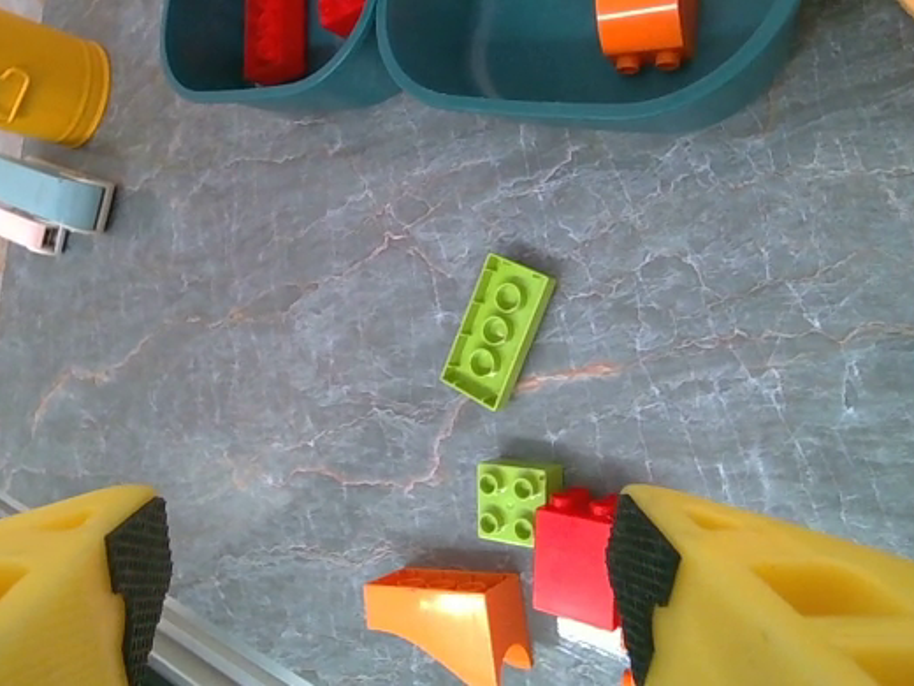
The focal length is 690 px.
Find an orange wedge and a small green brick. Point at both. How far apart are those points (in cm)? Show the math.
Orange wedge: pixel (447, 620), depth ≈ 28.3 cm
Small green brick: pixel (517, 502), depth ≈ 28.3 cm
Gap in the image plane ≈ 5.7 cm
Depth gap = 28.3 - 28.3 = 0.0 cm
Total distance = sqrt(gap in the image plane^2 + depth gap^2) = sqrt(5.7^2 + 0.0^2) = 5.7 cm
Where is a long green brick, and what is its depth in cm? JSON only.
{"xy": [500, 329], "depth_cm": 31.1}
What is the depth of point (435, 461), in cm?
33.1
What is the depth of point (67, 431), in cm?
53.4
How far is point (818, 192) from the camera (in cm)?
24.7
